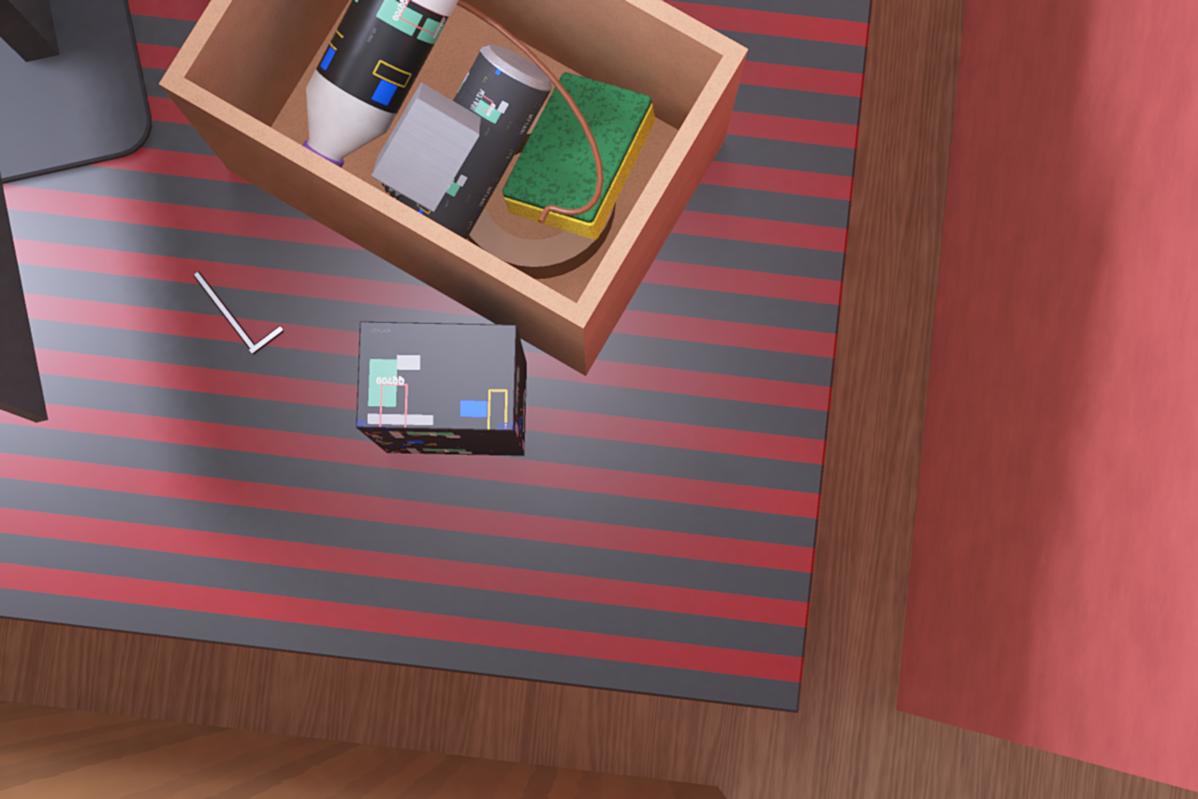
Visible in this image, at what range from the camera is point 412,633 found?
1.34 metres

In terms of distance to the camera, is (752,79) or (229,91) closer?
(229,91)

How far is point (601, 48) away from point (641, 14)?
0.12 meters

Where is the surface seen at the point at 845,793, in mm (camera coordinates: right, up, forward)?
(283, -452, 2189)

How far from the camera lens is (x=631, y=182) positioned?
1.38 m

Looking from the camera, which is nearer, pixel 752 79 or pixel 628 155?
pixel 628 155

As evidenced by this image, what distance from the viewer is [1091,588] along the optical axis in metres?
1.38

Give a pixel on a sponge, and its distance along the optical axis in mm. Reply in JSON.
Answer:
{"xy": [570, 157], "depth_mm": 1286}

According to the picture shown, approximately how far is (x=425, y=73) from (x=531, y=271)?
0.569 feet

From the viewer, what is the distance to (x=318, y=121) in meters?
1.26

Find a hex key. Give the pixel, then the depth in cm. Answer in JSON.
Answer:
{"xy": [234, 321], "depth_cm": 136.6}

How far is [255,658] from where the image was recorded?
220.7 centimetres

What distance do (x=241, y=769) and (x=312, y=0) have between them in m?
0.74

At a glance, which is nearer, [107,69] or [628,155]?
[628,155]

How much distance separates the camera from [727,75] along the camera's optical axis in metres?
1.17

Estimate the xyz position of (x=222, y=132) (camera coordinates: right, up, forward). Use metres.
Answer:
(-0.239, 0.170, 1.214)

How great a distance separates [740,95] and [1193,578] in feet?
1.58

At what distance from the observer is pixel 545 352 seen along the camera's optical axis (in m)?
1.36

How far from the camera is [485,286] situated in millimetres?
1214
